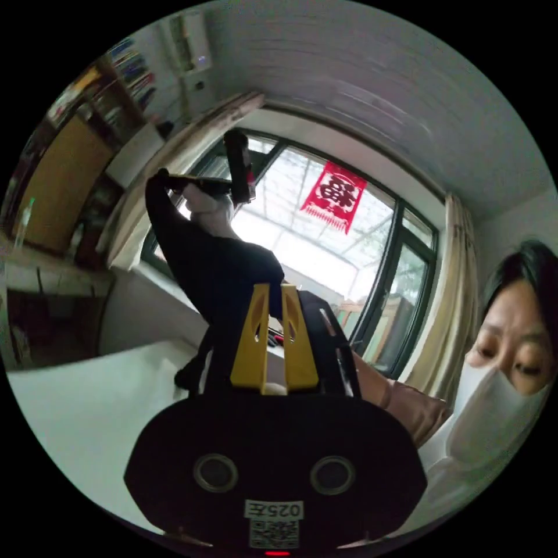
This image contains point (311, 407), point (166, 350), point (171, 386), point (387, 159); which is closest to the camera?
point (311, 407)

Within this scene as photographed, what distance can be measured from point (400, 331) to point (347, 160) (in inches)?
67.64

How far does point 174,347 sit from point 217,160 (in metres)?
1.71

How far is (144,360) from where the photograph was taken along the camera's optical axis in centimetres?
46.1

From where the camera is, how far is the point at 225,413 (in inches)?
1.72

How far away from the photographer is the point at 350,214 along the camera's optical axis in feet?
4.29

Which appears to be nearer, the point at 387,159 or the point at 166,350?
the point at 166,350

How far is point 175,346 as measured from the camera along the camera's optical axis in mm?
706

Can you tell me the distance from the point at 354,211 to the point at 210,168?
1472 mm

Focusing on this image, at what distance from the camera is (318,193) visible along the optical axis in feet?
4.28

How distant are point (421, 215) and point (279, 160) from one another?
1.62 metres

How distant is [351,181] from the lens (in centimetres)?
131.4

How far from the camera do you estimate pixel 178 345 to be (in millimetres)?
733

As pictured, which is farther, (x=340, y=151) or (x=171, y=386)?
(x=340, y=151)

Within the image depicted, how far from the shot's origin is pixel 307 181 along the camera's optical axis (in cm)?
133.0

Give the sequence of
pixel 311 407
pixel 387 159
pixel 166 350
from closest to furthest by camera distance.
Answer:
pixel 311 407 → pixel 166 350 → pixel 387 159

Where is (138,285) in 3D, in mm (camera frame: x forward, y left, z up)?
(803, 923, -12)

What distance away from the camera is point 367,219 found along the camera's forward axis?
4.345 ft

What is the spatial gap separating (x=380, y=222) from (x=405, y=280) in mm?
593

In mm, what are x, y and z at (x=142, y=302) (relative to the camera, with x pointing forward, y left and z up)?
(794, 882, -118)

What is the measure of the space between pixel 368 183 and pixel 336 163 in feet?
1.22

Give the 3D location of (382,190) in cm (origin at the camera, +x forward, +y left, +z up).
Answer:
(128.8, -101.0, 93.1)

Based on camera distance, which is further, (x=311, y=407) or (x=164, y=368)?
(x=164, y=368)
